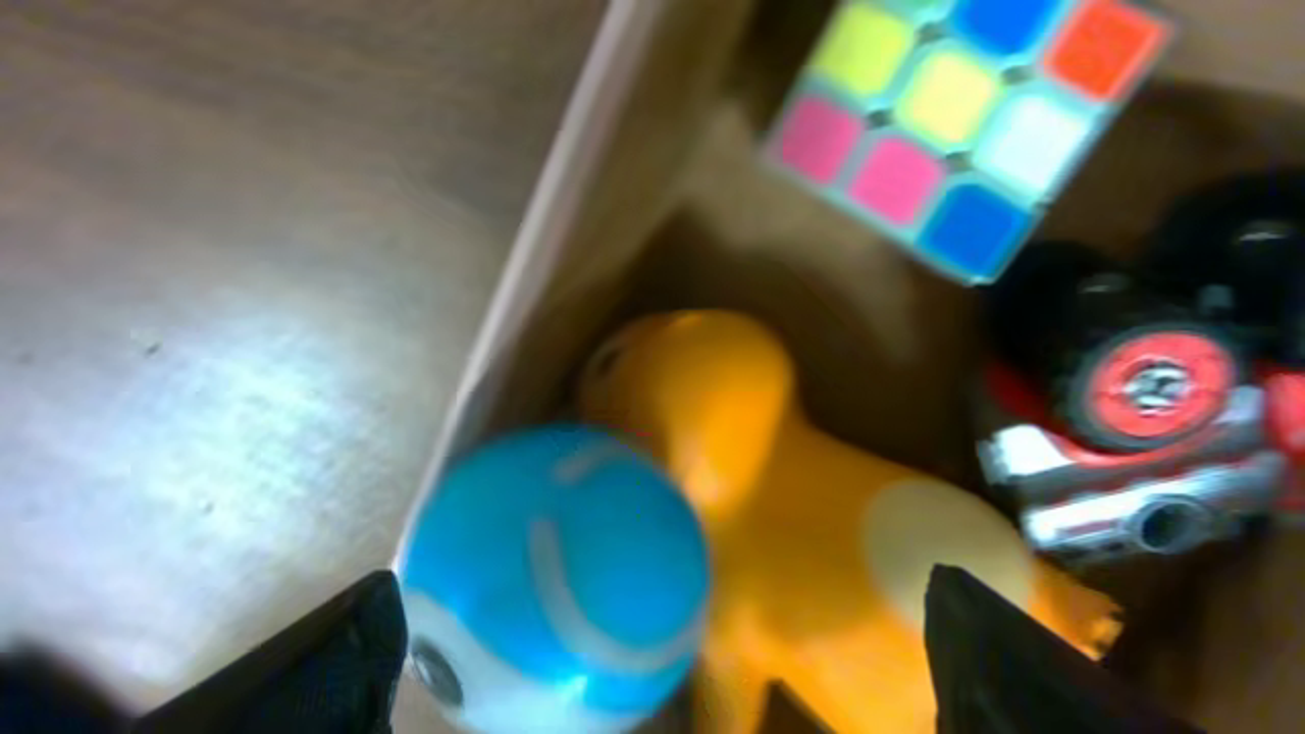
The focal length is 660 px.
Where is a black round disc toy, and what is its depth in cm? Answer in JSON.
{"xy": [1130, 365], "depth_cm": 12.8}
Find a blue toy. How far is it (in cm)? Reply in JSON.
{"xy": [555, 559], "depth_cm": 11.8}
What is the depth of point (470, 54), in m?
0.22
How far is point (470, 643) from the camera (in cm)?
11.6
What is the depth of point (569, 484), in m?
0.13
